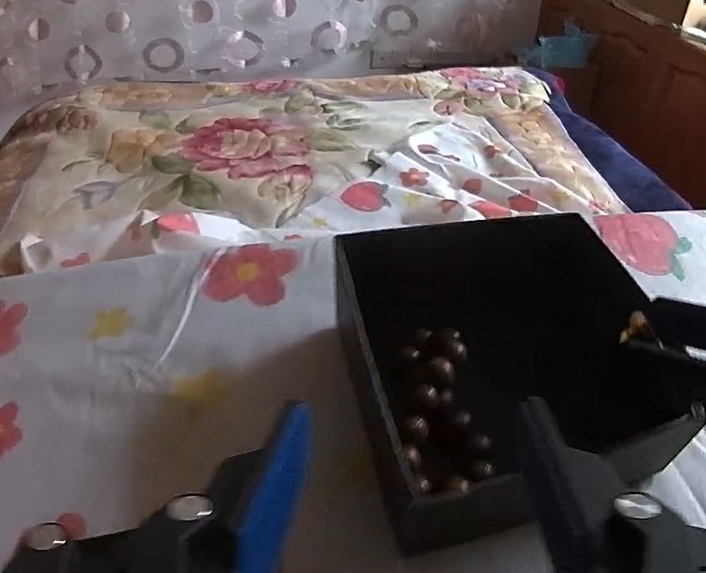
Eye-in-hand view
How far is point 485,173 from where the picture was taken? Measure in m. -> around 0.913 m
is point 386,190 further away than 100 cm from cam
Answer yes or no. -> no
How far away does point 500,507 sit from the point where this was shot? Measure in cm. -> around 15.0 cm
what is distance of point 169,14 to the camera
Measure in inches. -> around 63.3 in
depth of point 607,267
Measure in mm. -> around 216 mm
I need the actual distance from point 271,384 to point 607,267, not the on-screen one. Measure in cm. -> around 16.7 cm
